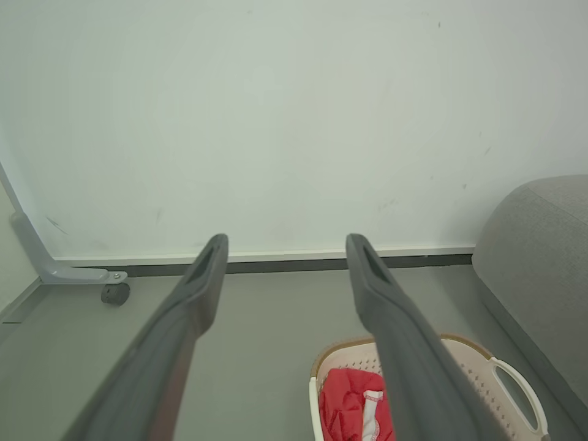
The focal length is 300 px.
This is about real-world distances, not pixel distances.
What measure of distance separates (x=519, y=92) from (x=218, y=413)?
0.889 m

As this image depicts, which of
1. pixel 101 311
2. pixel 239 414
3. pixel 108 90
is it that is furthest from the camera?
pixel 101 311

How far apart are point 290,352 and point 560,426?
49.9cm

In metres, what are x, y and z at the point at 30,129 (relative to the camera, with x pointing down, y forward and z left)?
(-0.194, 0.594, 0.556)

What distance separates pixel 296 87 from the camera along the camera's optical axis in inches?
23.85

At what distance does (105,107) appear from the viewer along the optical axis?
591 millimetres

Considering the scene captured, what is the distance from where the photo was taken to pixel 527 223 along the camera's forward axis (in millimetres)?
557

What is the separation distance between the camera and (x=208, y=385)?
1.792 ft

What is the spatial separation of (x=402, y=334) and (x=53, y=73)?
75.9 centimetres

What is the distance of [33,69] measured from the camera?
545 mm

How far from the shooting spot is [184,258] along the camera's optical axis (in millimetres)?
764

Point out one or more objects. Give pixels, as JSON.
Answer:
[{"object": "basket", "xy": [468, 367]}]

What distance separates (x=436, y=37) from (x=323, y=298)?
61.4cm

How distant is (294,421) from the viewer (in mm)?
497

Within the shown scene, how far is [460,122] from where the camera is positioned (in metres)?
0.664

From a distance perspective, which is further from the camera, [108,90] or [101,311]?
[101,311]

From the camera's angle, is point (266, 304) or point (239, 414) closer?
point (239, 414)

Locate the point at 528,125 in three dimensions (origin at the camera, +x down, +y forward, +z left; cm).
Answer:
(-21.8, 67.8, -53.5)
